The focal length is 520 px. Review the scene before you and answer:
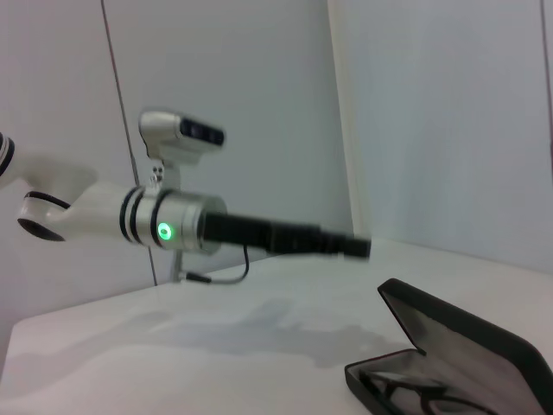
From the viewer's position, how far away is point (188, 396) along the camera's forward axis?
1.460ft

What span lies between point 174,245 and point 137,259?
39.1cm

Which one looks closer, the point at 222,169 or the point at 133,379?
the point at 133,379

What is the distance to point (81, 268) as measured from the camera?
748 millimetres

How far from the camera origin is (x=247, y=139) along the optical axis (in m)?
0.84

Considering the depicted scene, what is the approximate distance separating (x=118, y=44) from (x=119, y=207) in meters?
0.39

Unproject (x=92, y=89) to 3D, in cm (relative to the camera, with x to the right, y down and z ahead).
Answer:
(-25.9, -16.3, 72.1)

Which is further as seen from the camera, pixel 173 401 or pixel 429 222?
pixel 429 222

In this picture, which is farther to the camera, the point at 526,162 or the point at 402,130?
the point at 402,130

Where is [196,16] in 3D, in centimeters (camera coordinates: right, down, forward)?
(-12.6, -28.2, 77.4)

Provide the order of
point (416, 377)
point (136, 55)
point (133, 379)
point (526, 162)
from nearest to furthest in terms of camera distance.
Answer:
point (416, 377) < point (133, 379) < point (526, 162) < point (136, 55)

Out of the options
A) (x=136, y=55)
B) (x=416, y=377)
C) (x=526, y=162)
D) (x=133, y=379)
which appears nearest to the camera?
(x=416, y=377)

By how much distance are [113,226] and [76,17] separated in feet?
1.34

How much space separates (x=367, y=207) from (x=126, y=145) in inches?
16.85

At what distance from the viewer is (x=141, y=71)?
747mm

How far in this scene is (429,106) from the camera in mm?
745

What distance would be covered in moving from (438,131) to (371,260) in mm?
211

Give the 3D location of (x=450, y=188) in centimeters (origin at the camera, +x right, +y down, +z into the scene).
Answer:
(23.9, -2.8, 74.6)

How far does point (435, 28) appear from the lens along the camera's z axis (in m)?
0.70

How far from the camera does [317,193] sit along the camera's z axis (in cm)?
92.4

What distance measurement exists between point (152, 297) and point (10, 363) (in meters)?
0.20

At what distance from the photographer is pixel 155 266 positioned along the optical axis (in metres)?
0.80

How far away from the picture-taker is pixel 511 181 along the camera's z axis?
0.65m
